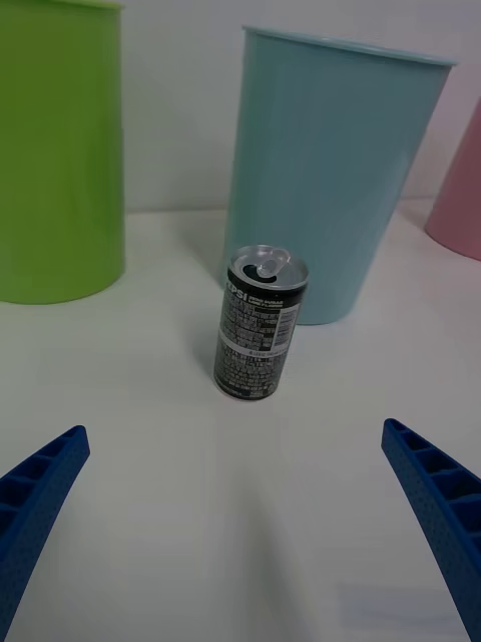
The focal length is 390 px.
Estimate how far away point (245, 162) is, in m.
0.323
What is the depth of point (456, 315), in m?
0.432
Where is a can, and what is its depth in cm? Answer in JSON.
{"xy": [259, 323], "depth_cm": 24.8}
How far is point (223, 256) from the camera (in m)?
0.412
